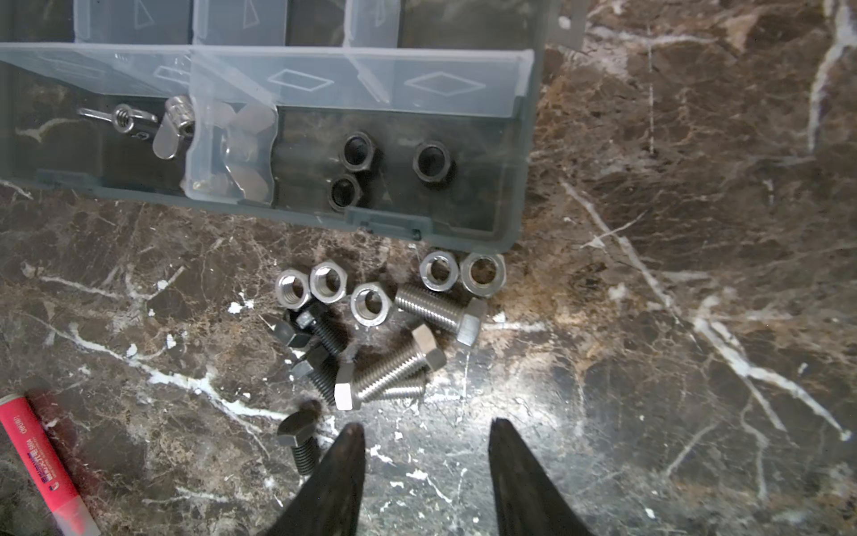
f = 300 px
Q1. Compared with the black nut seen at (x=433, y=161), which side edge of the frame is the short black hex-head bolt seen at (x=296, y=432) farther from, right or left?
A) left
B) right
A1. B

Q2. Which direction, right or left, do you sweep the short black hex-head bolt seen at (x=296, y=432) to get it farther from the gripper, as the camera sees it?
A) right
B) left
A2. B

